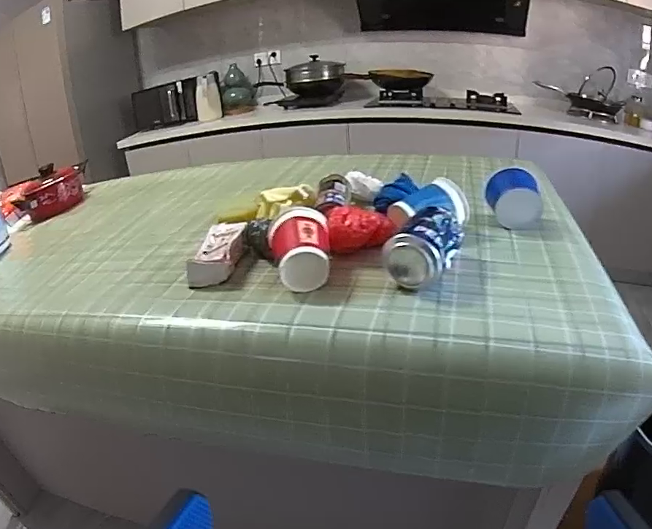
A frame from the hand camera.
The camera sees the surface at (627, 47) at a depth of 1.807 m.
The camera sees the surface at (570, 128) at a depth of 1.692 m.
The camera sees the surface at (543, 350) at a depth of 0.342 m.
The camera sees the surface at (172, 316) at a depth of 0.447 m.
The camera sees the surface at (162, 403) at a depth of 0.448 m.
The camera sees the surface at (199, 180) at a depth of 0.931 m.
